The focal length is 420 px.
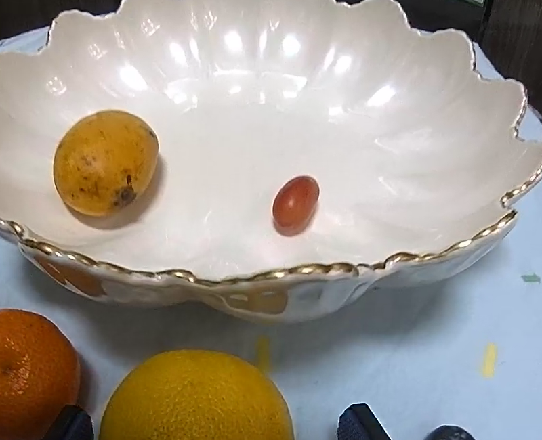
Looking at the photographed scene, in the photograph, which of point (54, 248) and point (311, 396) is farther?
point (311, 396)

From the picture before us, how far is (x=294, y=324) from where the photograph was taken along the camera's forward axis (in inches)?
6.28

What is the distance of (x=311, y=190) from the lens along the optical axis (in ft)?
0.610

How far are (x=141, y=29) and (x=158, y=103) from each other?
62 millimetres

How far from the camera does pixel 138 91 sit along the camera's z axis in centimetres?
25.9

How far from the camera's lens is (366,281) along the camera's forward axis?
4.07 inches

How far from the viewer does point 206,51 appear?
0.280 meters

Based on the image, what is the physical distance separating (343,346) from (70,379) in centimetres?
10.0

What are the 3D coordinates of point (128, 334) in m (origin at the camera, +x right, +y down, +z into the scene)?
(-0.055, 0.044, 0.151)

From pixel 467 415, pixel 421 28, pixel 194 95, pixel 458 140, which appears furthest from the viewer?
pixel 421 28

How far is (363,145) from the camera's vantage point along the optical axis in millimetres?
237

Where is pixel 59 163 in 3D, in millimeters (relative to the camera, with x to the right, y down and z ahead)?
(-92, -28, 169)

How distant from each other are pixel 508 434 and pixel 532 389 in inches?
1.01

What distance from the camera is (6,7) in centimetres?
49.7

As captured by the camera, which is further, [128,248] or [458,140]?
[458,140]

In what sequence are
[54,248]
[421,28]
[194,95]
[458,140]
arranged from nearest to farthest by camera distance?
1. [54,248]
2. [458,140]
3. [194,95]
4. [421,28]

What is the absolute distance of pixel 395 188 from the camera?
208 mm

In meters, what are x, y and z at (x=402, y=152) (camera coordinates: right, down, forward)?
(0.075, -0.040, 0.230)

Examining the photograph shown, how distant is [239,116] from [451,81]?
0.131 metres

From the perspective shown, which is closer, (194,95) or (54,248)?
(54,248)

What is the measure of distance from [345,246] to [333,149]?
0.075 meters

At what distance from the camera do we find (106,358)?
143 millimetres

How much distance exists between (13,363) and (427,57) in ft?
0.884
